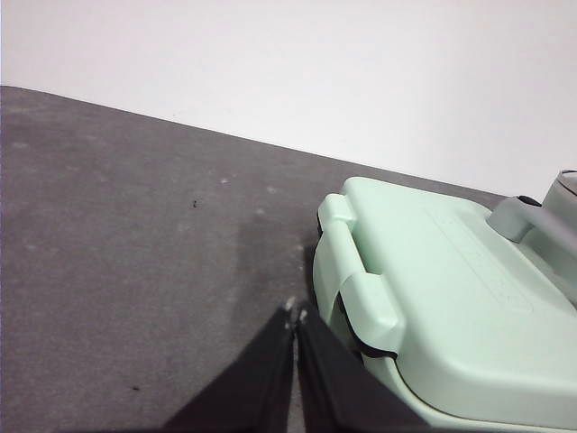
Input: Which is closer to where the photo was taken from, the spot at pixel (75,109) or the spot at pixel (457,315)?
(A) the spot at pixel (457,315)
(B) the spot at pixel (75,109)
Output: A
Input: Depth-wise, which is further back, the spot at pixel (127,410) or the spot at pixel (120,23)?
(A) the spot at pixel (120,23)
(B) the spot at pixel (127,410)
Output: A
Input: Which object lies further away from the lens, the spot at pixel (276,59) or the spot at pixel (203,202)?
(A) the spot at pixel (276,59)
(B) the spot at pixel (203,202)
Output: A
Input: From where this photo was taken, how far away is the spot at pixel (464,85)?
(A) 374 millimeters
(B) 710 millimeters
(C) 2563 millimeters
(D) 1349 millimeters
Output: B
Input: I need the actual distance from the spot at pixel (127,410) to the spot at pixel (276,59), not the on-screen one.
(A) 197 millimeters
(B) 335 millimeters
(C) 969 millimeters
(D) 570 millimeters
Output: D
